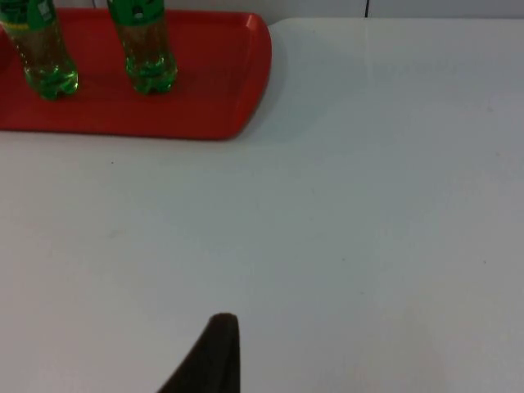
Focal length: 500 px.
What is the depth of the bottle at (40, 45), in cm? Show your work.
True size ≈ 5.3 cm
Edges: (18, 53), (62, 38)
Size in the image = sqrt((62 - 18)^2 + (53 - 38)^2) = 46 px
Depth = focal length * true size / size in the image = 500 * 5.3 / 46 = 57.6 cm
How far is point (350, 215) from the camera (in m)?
0.496
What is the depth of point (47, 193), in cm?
52.6
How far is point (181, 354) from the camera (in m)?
0.411
